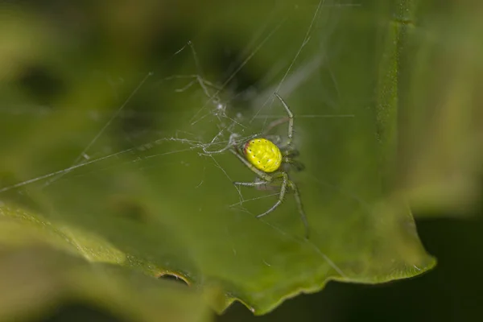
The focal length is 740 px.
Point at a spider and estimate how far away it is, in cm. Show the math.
Pixel: (271, 162)
Endpoints: (274, 94), (307, 237)
Size in the image = √((307 − 274)² + (237 − 94)²) = 147 px
Actual size ≈ 1.6 cm
Distance = focal length × actual size ÷ size in the image = 740 × 1.6 ÷ 147 = 8.1 cm
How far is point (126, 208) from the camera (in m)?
0.072
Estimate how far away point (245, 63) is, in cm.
7.8
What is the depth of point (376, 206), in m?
0.077
